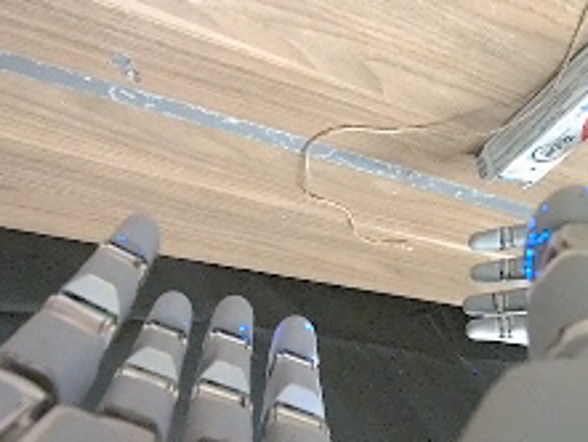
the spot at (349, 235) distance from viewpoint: 660 millimeters.
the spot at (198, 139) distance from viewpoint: 478 millimeters.
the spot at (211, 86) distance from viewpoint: 420 millimeters.
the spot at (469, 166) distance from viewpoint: 538 millimeters.
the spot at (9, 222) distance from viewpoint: 585 millimeters.
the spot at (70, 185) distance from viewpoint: 525 millimeters.
